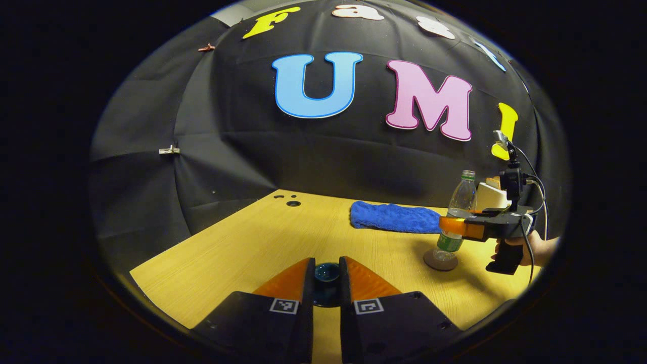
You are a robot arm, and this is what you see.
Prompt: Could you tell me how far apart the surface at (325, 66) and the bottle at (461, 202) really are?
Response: 60 cm

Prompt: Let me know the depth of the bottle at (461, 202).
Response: 22 cm

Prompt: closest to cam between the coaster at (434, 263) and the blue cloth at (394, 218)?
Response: the coaster

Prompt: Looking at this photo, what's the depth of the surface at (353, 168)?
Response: 58 cm

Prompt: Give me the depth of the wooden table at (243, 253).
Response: 29 cm

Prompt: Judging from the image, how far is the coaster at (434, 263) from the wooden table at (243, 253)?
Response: 42 cm

